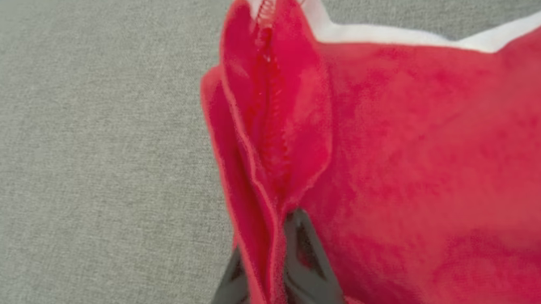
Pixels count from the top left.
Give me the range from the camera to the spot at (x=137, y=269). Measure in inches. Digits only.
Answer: 7.2
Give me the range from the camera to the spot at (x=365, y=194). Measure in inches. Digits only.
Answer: 5.3
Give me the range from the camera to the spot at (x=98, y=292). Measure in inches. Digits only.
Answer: 7.4
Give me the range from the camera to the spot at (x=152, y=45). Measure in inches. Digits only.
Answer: 10.0
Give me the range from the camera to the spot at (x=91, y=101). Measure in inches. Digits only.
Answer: 9.9
